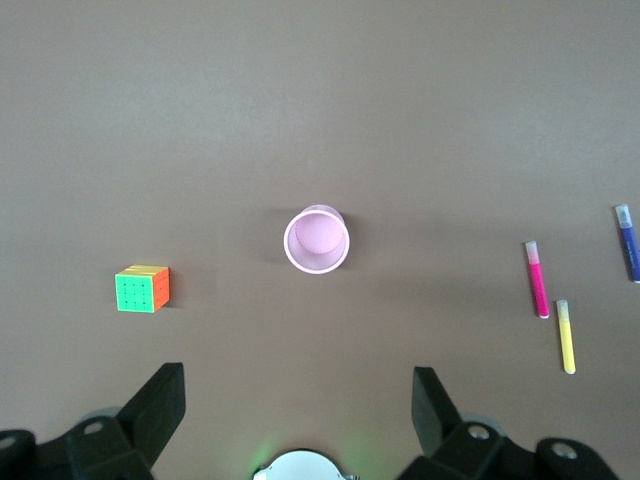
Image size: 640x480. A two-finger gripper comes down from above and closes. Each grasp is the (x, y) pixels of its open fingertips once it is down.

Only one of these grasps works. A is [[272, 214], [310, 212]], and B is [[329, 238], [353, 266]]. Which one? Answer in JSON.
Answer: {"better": "B", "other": "finger_hits_object"}

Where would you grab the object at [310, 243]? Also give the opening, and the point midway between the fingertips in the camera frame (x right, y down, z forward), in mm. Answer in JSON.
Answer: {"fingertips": [[332, 205], [340, 266]], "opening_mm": 90, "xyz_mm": [20, -11, 559]}

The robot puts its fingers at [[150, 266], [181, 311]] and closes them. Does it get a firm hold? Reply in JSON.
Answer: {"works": false, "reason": "slips"}

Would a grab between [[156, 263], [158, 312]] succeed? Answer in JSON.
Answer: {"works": true}

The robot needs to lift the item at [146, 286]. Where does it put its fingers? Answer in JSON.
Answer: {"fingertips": [[132, 263], [159, 310]]}

